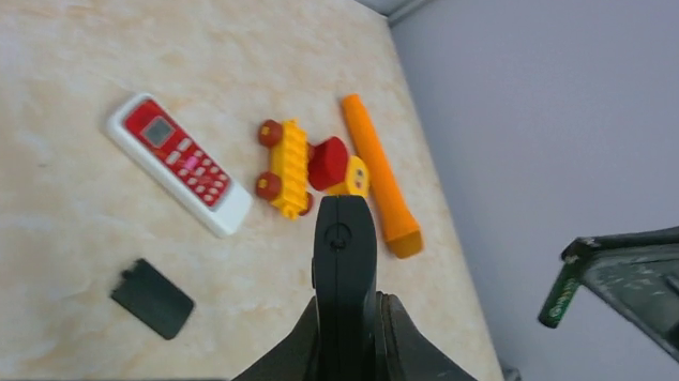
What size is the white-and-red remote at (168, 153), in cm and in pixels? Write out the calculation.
Real span: about 13.2 cm
Endpoints: (121, 107), (239, 224)
Span in pixels = sqrt((239 - 121)^2 + (224 - 107)^2) = 166 px
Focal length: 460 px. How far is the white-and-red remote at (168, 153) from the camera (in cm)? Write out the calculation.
Depth = focal length * real span / span in pixels = 460 * 13.2 / 166 = 36.6 cm
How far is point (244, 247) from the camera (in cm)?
43.5
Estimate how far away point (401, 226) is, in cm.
61.2
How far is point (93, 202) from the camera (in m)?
0.33
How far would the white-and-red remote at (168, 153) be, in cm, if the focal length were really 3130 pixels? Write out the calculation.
Depth = focal length * real span / span in pixels = 3130 * 13.2 / 166 = 248.9 cm
